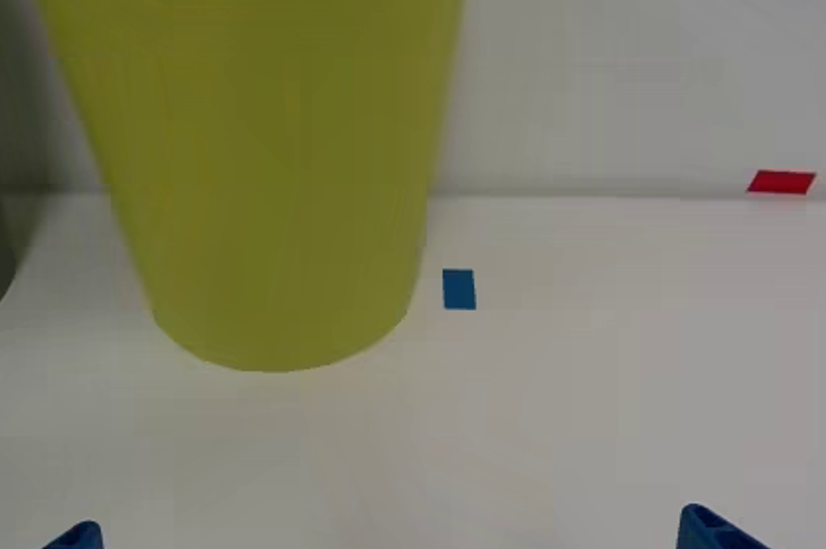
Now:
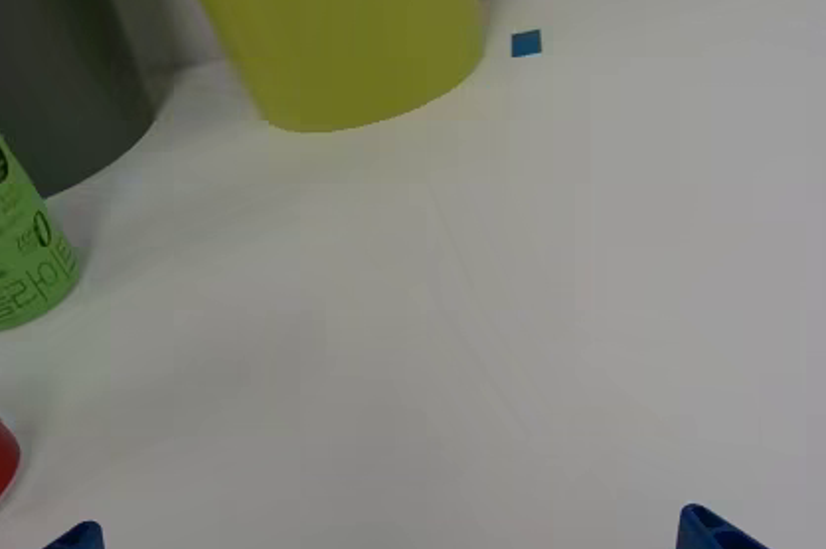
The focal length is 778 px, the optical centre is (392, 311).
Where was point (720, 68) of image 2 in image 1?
[659, 394]
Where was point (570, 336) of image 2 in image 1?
out of view
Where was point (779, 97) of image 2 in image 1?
[718, 460]
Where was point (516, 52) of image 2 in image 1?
[449, 300]
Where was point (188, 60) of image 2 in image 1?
[62, 181]
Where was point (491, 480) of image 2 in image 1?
out of view
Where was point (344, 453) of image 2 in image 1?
out of view
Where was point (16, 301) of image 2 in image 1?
out of view
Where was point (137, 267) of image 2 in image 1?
out of view
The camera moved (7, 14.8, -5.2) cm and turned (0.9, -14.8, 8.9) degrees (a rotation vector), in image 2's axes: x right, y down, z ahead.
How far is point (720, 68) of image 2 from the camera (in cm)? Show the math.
Match in image 1: (659, 394)
Lens distortion: small
With the camera's turn undone = (659, 394) rotated by (-0.9, 14.8, -8.9) degrees = (924, 353)
Parallax in y = 353 - 68 = 285 px
Pixels from centre = 353 - 311 = 42 px
Depth = (focal length × move down - pixels from centre × move ahead) / parallax = (778 × 14.8 - 42 × (-5.2)) / 285 = (11514.4 - (-218.4)) / 285 = 11732.8 / 285 = 41.2 cm
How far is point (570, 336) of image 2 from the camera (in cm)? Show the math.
Match in image 1: out of view, so can't triangulate
Depth ≈ 28.6 cm
